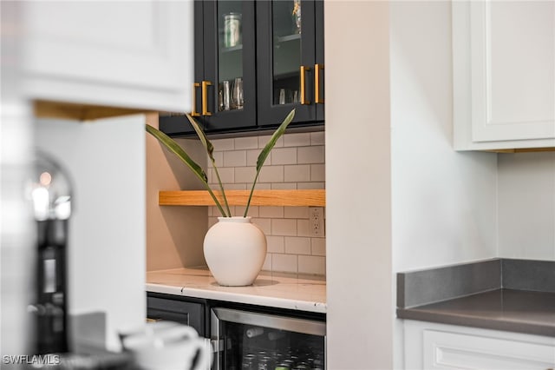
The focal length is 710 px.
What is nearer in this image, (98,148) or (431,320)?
(98,148)

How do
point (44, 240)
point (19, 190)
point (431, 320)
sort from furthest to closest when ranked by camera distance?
point (431, 320) > point (44, 240) > point (19, 190)

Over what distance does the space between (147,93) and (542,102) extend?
1.69 meters

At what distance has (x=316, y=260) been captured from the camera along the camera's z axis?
3.20 meters

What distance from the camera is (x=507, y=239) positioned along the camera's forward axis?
2.79 m

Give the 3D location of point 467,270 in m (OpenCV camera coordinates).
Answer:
(0.70, 0.31, 2.60)

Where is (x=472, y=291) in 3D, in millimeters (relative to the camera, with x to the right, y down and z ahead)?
(723, 395, 2621)

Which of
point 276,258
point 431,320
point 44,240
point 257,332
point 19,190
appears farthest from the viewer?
point 276,258

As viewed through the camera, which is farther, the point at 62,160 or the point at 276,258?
the point at 276,258

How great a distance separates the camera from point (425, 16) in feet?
8.03

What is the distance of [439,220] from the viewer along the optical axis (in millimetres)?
2494

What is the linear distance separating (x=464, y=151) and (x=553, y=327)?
0.82 m

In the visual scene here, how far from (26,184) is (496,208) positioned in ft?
6.90

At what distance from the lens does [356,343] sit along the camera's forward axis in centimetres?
233

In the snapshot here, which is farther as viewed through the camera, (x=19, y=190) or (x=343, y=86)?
(x=343, y=86)

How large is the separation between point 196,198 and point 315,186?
21.9 inches

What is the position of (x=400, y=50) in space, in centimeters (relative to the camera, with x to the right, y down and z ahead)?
(40, -44, 232)

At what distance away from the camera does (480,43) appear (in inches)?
98.0

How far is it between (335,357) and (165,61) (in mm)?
1539

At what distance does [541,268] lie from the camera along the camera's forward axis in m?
2.68

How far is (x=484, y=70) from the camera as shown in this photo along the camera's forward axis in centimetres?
248

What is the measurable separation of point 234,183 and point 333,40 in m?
1.26

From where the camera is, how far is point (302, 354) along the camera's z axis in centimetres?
252
